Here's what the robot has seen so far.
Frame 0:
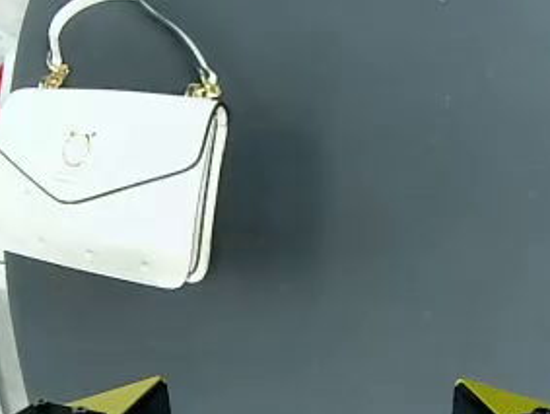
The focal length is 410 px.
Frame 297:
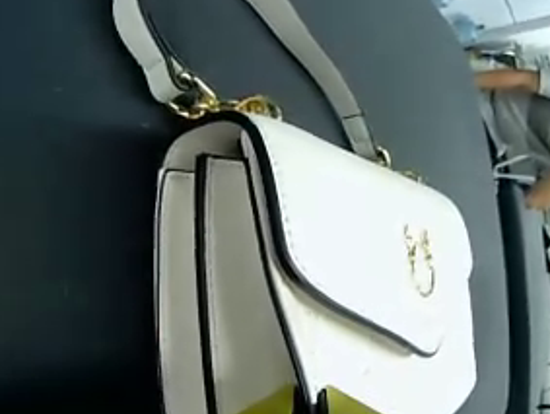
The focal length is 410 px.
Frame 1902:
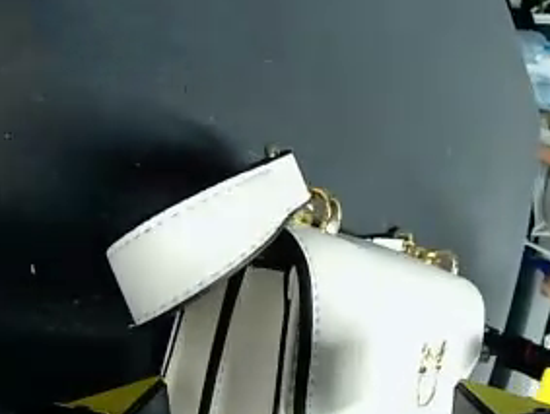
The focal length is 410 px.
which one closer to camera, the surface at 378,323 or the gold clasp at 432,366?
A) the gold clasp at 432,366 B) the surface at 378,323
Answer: B
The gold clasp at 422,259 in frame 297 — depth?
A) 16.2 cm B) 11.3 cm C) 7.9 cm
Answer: A
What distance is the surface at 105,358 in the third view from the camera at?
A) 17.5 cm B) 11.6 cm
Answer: B
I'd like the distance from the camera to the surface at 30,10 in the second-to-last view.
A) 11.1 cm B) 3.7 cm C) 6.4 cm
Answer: A
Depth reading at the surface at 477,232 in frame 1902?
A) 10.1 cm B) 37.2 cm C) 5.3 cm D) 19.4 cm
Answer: B
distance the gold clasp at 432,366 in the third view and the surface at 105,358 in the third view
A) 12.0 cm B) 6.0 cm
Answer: A
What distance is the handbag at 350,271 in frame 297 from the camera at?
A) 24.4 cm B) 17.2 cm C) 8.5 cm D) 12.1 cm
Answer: D
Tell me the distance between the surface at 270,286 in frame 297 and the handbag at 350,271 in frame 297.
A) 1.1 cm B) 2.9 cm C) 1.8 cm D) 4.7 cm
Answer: B
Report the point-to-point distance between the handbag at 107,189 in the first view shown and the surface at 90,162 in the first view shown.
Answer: 2.6 cm
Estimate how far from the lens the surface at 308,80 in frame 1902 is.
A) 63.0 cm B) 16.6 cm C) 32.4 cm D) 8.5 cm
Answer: B
